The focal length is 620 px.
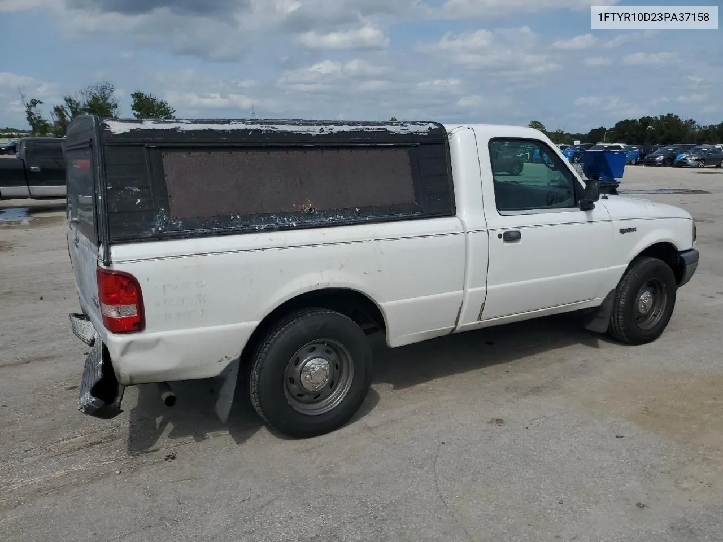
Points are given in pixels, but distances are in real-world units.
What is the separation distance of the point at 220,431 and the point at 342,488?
3.56 ft

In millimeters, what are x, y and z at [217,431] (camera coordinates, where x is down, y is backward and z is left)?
(1057, -4102, 949)

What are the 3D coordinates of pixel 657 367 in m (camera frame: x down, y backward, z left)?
(0.79, -5.09, -2.42)

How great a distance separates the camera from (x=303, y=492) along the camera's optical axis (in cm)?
338

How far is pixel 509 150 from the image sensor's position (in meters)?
4.66

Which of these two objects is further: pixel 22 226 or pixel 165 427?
pixel 22 226

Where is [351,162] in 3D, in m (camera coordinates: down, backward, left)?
(-0.69, -3.95, 0.06)

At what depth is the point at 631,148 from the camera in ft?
154

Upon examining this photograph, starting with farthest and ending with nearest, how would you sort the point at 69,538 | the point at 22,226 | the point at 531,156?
the point at 22,226 → the point at 531,156 → the point at 69,538

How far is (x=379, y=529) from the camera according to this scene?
304 cm

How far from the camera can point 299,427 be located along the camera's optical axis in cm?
388

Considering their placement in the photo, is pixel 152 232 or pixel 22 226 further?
pixel 22 226

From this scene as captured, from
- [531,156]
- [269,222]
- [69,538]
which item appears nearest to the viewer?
[69,538]

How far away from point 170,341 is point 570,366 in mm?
3282

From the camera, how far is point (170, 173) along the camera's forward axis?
3.41 metres

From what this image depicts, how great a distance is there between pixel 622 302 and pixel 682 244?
923 mm

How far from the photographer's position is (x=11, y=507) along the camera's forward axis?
128 inches

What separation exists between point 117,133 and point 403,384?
9.02ft

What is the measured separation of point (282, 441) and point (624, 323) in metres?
3.19

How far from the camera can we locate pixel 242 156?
3.61 meters

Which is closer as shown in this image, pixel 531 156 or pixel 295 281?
pixel 295 281

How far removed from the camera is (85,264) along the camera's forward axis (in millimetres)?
3844

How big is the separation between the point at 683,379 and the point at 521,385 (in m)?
1.29
